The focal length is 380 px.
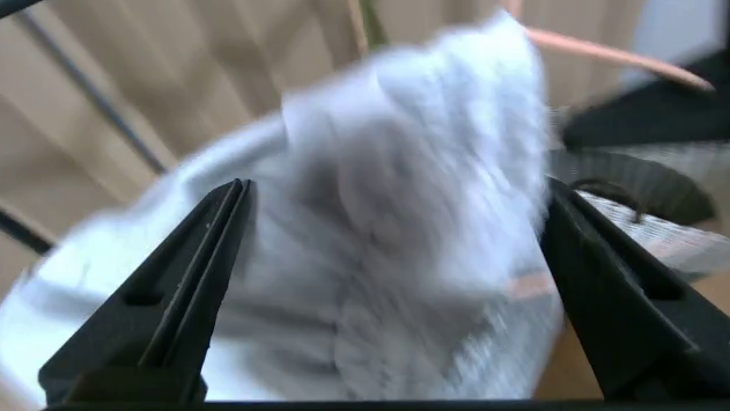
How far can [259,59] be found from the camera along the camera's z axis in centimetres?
75.6

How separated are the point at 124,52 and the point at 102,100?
85 millimetres

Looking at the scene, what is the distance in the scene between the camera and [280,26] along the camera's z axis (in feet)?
2.350

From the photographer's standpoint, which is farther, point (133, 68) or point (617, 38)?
point (617, 38)

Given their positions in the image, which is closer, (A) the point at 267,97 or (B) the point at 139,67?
(B) the point at 139,67

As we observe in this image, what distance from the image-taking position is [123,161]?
2.283ft

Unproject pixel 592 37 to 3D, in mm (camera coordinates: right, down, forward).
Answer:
(709, -523, 1189)

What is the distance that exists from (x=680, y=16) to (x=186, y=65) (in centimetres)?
137.3

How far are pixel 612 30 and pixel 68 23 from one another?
1.426 meters

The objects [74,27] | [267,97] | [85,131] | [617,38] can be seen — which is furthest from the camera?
[617,38]

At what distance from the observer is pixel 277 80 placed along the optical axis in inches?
31.44

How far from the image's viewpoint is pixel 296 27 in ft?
2.353

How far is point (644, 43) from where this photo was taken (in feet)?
4.159

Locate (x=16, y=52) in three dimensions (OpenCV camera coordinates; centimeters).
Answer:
(-49.7, -21.8, 53.4)

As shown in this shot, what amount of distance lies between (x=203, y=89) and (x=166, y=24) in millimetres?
124

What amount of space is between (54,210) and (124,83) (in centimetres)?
28.0

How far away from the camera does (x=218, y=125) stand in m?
0.765

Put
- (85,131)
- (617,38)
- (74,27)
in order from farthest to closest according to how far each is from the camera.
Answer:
(617,38) → (85,131) → (74,27)

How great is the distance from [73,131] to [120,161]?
0.085 meters

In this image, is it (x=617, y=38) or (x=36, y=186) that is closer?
(x=36, y=186)

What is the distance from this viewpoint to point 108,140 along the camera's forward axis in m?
0.656

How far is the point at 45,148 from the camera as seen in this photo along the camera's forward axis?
0.656m

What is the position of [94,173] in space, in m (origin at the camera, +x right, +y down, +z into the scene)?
(-0.524, -0.063, 0.723)
